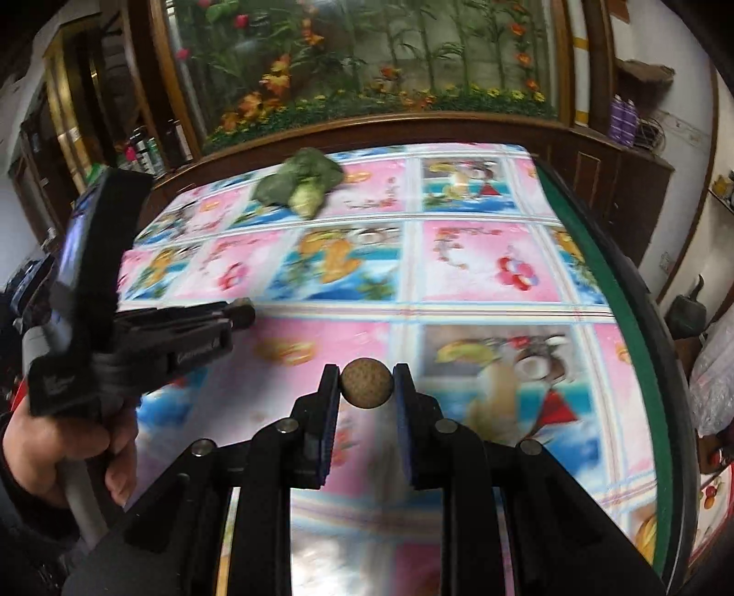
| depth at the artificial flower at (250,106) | 36.9in |
